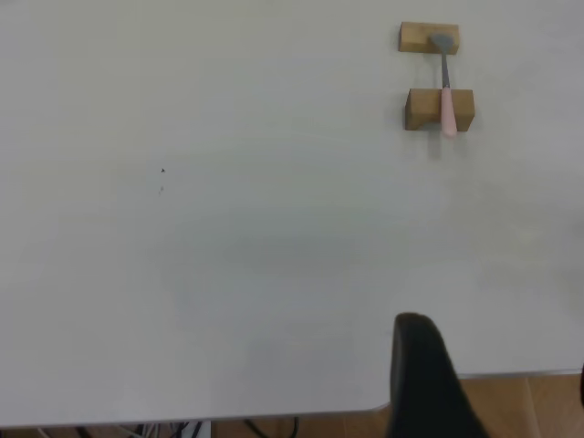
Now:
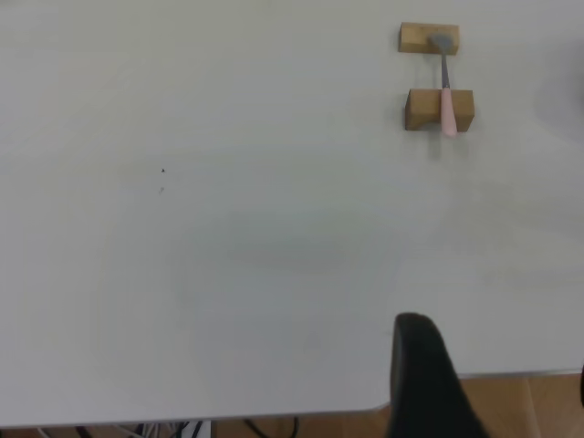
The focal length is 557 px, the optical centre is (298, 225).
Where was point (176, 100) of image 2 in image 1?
[176, 100]
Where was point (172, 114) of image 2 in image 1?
[171, 114]
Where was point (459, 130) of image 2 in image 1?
[459, 130]
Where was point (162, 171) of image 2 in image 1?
[161, 171]
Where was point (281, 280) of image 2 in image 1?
[281, 280]
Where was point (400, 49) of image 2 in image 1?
[399, 49]
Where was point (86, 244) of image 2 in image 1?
[85, 244]
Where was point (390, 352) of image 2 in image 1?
[390, 352]
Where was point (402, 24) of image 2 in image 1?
[402, 23]
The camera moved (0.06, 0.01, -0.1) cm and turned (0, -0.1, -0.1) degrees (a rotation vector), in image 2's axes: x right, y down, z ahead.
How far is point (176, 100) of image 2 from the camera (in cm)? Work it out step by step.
Same point in image 1: (176, 100)
Lens distortion: small
With the camera's turn undone = (176, 100) rotated by (0, 0.1, 0.1) degrees = (177, 100)
Parallax in x = 177 - 176 = 1 px, too small to triangulate
Depth by eye ≈ 59.5 cm
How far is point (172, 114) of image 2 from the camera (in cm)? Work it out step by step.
Same point in image 1: (171, 114)
Lens distortion: small
With the camera's turn undone = (171, 114) rotated by (0, 0.1, 0.1) degrees = (172, 114)
Parallax in x = 172 - 172 = 0 px, too small to triangulate
Depth by eye ≈ 58.7 cm
